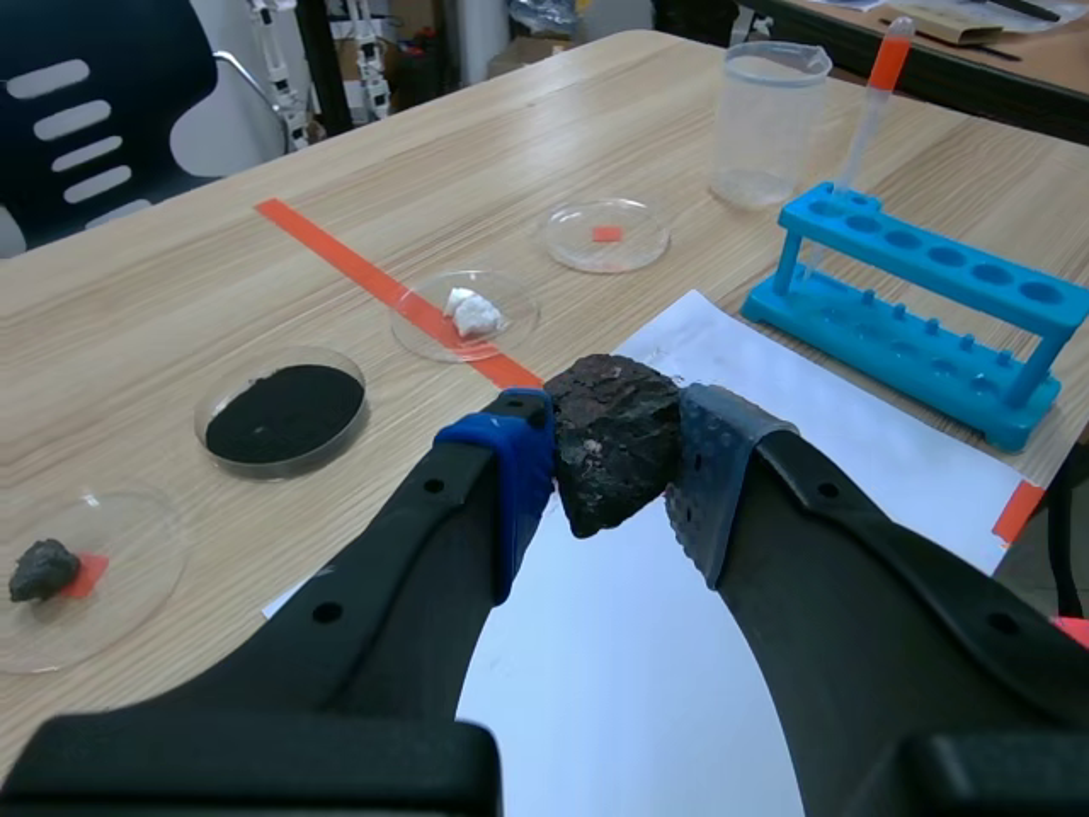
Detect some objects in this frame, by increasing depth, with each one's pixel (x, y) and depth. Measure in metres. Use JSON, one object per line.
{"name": "white paper sheet", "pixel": [610, 679], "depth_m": 0.259}
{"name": "clear petri dish", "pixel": [133, 542], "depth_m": 0.307}
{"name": "blue test tube rack", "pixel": [997, 395], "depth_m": 0.337}
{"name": "black powder", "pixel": [291, 412], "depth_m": 0.357}
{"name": "clear petri dish", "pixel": [288, 412], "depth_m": 0.357}
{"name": "white rock", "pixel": [475, 315], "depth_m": 0.398}
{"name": "clear petri dish", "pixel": [419, 324], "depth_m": 0.412}
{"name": "clear plastic beaker", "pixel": [771, 101], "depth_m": 0.444}
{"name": "clear petri dish", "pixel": [610, 235], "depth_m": 0.479}
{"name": "dark blue chair", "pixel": [94, 92], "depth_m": 0.968}

